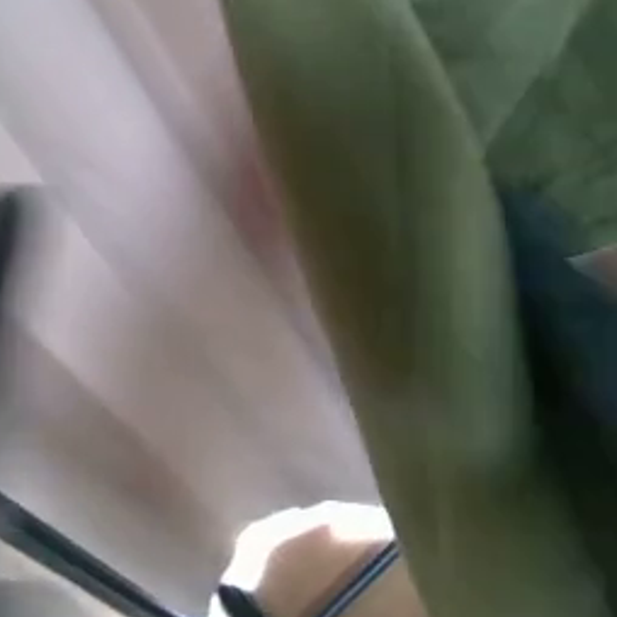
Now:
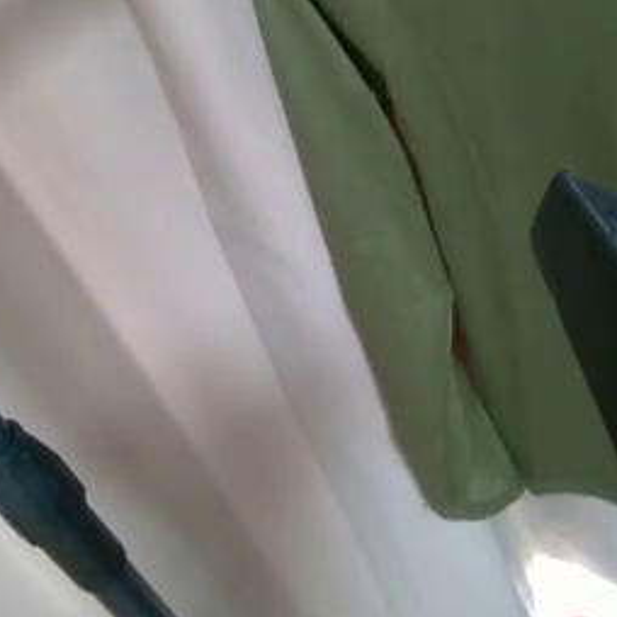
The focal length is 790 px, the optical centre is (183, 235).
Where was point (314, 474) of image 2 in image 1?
[152, 333]
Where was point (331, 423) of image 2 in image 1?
[154, 285]
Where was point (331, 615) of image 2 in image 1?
[198, 455]
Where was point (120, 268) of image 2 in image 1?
out of view
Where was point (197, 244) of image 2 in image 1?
out of view
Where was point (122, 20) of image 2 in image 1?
out of view
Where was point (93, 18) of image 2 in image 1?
out of view
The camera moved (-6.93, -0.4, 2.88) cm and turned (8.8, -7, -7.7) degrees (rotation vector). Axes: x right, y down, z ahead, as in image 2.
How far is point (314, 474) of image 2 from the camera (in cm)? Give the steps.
Same point in image 1: (152, 333)
Lens distortion: small
Corrected for the turn = (152, 333) rotated by (-8.8, 7, 7.7) degrees = (227, 461)
Parallax in x = 227 − 314 = -87 px
Pixels from centre = 227 − 183 = 44 px
Depth = (focal length × move right − pixels from centre × move ahead) / parallax = (790 × (-6.93) − 44 × 2.88) / (-87) = (-5474.7 − 126.72) / (-87) = -5601.42 / (-87) = 64.4 cm
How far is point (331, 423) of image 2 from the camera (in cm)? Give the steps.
Same point in image 1: (154, 285)
Lens distortion: small
Corrected for the turn = (154, 285) rotated by (-8.8, 7, 7.7) degrees = (236, 411)
Parallax in x = 236 − 331 = -95 px
Pixels from centre = 236 − 183 = 53 px
Depth = (focal length × move right − pixels from centre × move ahead) / parallax = (790 × (-6.93) − 53 × 2.88) / (-95) = (-5474.7 − 152.64) / (-95) = -5627.34 / (-95) = 59.2 cm
